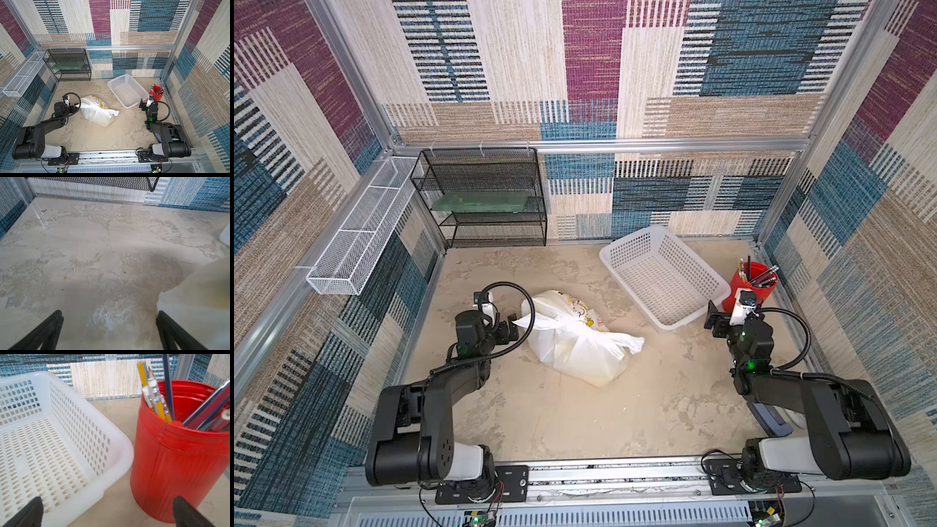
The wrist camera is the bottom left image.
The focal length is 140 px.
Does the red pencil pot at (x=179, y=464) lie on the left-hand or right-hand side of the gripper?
Right.
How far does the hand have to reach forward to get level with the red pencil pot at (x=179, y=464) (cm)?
4 cm.
